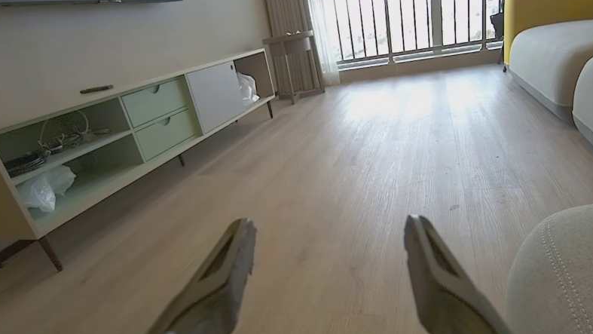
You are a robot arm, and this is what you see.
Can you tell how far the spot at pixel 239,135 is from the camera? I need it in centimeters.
~237.1 cm
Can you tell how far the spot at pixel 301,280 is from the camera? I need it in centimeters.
~95.0 cm
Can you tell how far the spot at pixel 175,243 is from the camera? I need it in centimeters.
~126.5 cm
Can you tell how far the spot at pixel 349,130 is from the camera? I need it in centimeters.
~201.5 cm
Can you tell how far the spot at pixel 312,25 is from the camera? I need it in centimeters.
~320.1 cm
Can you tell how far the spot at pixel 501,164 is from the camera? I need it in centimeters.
~128.2 cm
